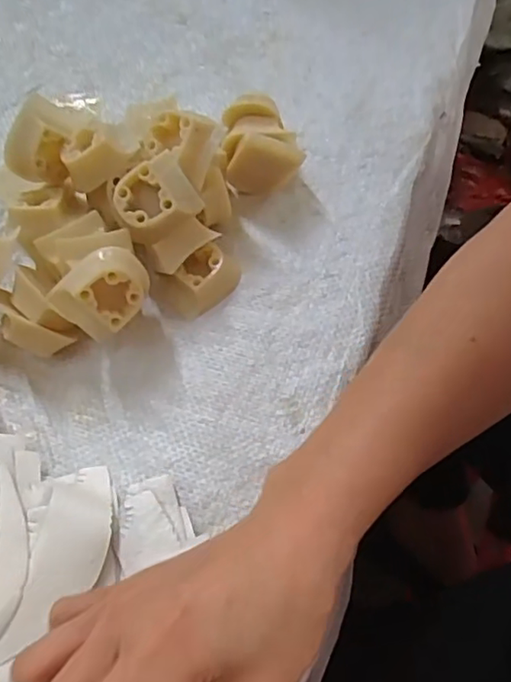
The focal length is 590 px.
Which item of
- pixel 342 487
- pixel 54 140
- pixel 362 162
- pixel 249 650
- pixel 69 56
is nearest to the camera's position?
pixel 249 650

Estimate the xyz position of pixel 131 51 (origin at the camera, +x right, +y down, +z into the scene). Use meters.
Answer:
(-0.096, -0.227, 0.495)

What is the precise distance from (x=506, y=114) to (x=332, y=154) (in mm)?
1032

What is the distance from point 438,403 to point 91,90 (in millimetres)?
376

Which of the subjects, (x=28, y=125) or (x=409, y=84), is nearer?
(x=28, y=125)

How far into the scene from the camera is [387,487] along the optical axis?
22.9 centimetres

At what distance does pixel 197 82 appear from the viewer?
1.514 ft

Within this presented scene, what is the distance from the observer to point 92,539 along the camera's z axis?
26.7cm

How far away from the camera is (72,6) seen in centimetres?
53.7

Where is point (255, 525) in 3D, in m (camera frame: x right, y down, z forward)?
(0.001, 0.070, 0.216)

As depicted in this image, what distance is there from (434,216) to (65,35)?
33.5cm

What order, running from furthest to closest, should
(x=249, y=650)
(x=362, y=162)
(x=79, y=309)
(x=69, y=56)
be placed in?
(x=69, y=56) > (x=362, y=162) > (x=79, y=309) > (x=249, y=650)

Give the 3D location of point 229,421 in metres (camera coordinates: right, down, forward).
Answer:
(-0.013, 0.044, 0.308)

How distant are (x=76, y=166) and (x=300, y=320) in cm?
15.0

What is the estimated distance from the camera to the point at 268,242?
14.57 inches

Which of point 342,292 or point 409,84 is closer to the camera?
point 342,292

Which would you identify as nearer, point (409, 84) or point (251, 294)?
point (251, 294)

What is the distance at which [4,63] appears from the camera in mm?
507

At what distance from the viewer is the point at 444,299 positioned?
0.257m

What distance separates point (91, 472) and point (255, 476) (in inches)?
3.29

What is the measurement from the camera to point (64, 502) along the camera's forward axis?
0.276m

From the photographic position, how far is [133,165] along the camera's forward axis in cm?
34.3

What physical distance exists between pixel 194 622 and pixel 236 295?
0.206 metres
